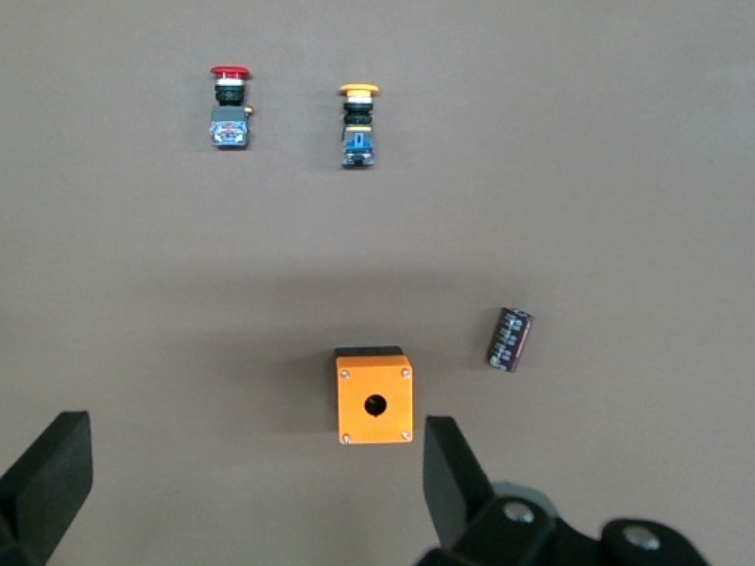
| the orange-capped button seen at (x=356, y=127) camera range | 0.559m. |
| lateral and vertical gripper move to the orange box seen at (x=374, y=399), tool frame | Right: 0.087m, down: 0.161m. |
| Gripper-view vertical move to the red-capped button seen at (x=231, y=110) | Up. |
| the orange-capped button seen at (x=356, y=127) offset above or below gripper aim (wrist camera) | Up: 0.105m. |
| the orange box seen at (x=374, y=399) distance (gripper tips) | 0.426m. |
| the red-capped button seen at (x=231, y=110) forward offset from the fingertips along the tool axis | 0.415m. |
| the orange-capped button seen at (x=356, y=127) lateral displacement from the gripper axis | Right: 0.069m. |
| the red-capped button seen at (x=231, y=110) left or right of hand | Left. |
